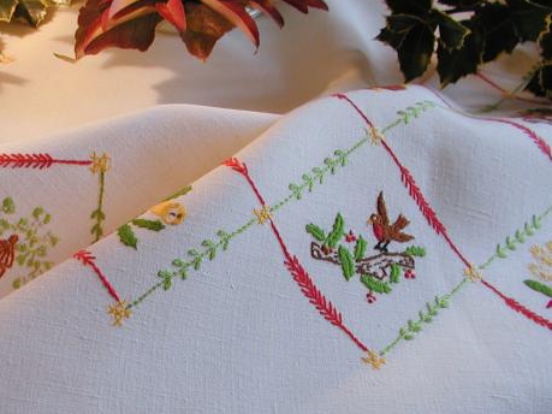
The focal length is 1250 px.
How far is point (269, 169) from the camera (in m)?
0.73
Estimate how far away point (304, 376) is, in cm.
68.2
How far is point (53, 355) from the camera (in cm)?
65.5
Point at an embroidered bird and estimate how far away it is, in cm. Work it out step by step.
Location: (387, 226)
Endpoints: (379, 194), (395, 241)
Apparent size = sqrt((395 - 379)**2 + (241 - 194)**2) = 50 px
Physical size ~ 2.9 cm
Depth = focal length * physical size / apparent size = 1250 * 2.9 / 50 = 72.5 cm
